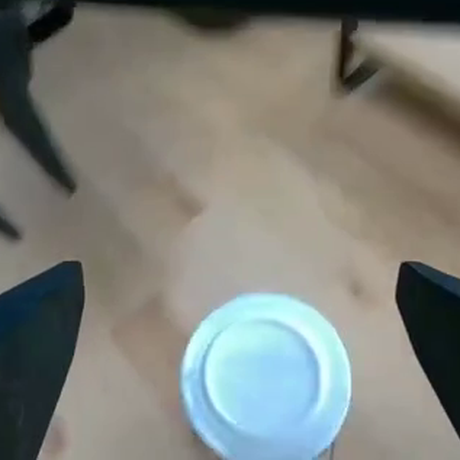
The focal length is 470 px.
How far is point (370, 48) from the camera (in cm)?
25.8
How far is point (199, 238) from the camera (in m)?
0.271
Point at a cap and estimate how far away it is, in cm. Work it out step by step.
Pixel: (266, 375)
Edges: (180, 376), (351, 376)
Span in pixels = 351 - 180 = 171 px
Actual span: about 4.6 cm
Depth = focal length * actual span / span in pixels = 470 * 4.6 / 171 = 12.6 cm
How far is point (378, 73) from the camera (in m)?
0.260
